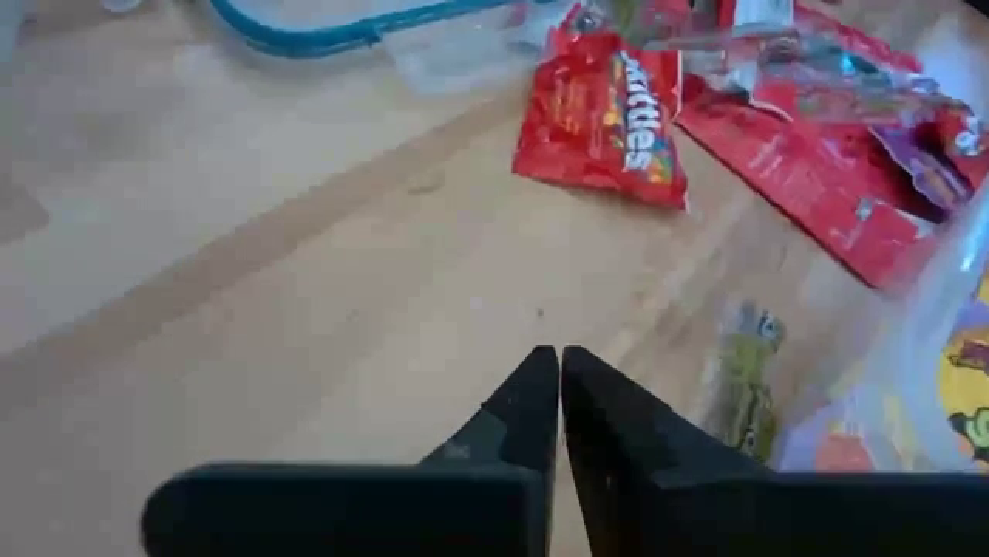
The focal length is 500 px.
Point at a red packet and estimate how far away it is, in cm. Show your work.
Position in the image: (595, 141)
Endpoints: (530, 97), (669, 126)
Size in pixels = sqrt((669 - 530)^2 + (126 - 97)^2) = 142 px
Real size: about 6.2 cm
Depth = focal length * real size / size in pixels = 500 * 6.2 / 142 = 21.8 cm
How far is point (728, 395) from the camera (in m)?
0.183
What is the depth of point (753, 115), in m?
0.254
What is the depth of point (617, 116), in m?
0.215
